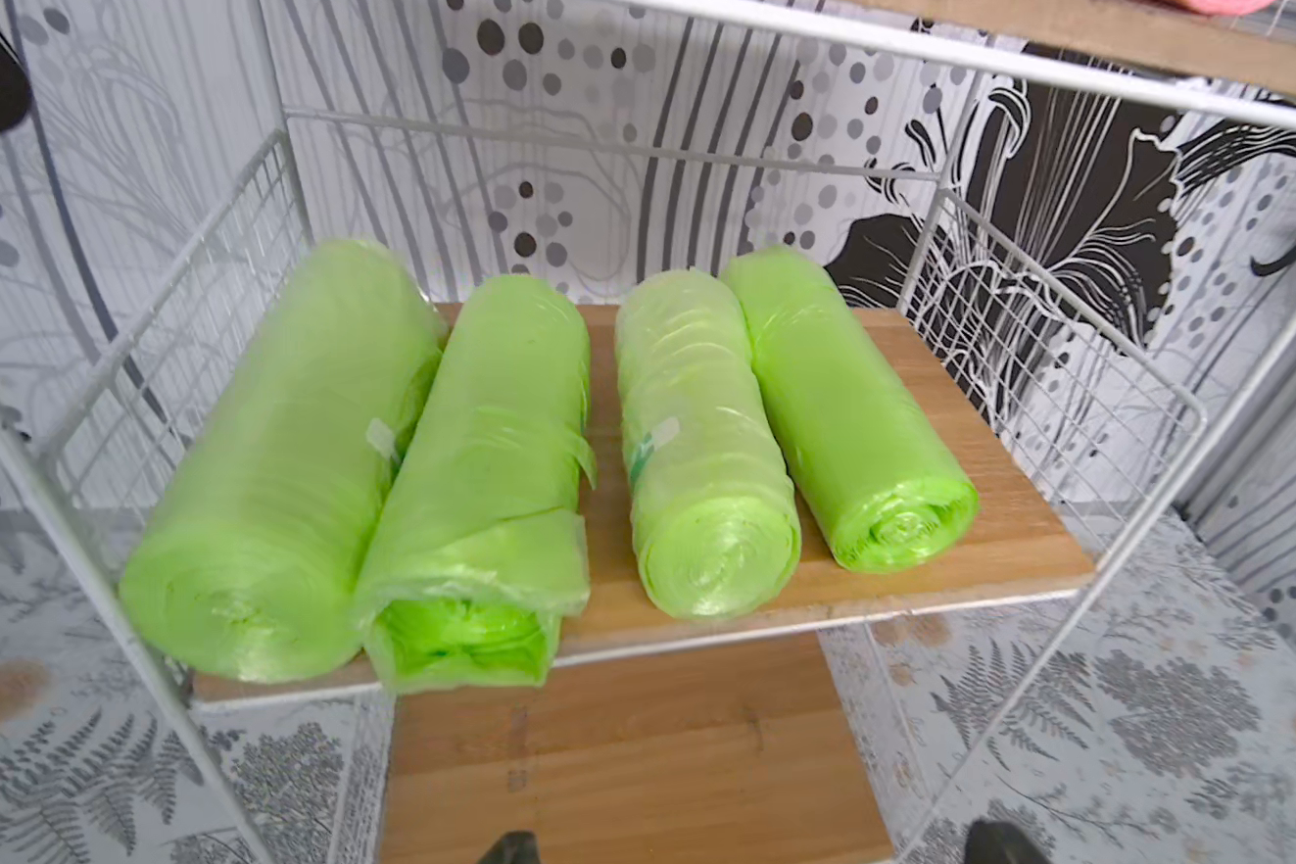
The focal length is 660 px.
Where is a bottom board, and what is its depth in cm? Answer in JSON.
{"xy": [681, 775], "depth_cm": 41.2}
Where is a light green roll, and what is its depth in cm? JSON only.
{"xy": [243, 562], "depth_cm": 14.6}
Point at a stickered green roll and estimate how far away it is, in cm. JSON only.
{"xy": [472, 583], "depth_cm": 14.7}
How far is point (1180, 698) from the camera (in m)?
0.541
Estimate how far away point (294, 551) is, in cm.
15.0
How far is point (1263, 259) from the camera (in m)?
0.581
